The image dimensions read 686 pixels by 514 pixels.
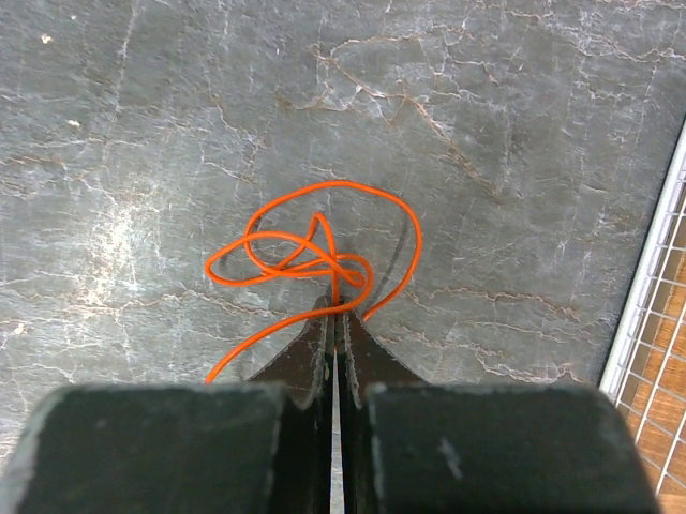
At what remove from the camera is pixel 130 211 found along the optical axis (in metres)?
0.141

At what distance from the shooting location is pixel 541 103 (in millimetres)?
154

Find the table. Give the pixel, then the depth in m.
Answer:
(161, 118), 0.138 m

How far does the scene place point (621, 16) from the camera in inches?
6.02

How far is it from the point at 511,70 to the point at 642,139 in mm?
61

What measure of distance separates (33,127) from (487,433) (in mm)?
160

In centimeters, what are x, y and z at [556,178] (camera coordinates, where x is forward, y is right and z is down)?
(16.0, 8.3, -3.0)

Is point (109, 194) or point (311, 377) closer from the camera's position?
point (311, 377)

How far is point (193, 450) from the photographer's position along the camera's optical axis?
3.1 cm

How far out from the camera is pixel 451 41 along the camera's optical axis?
5.75 inches

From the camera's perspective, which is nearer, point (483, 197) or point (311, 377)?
point (311, 377)

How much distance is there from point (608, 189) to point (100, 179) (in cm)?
18.7

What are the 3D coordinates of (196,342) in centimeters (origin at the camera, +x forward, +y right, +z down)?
(15.2, -5.2, 3.1)

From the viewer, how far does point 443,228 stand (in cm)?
15.7

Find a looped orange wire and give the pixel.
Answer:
[287, 257]

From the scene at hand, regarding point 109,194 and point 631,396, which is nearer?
point 109,194

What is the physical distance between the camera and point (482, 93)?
0.151 meters

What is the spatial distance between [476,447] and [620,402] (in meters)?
0.178

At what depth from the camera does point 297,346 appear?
0.100 metres
